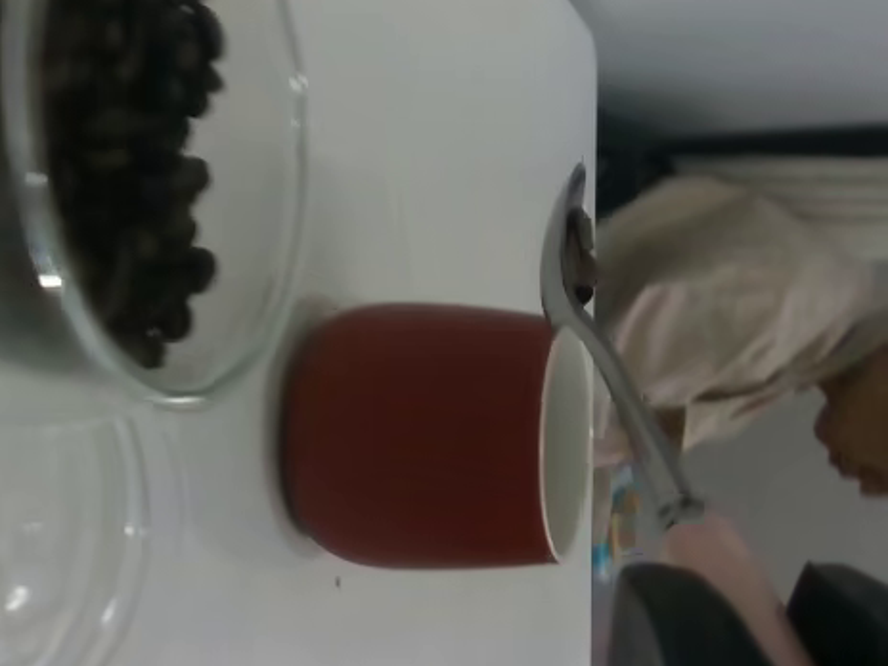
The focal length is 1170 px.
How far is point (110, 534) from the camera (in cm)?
30.5
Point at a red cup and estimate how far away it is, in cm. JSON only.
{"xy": [435, 439], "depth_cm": 35.4}
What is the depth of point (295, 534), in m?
0.406
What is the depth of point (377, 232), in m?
0.467
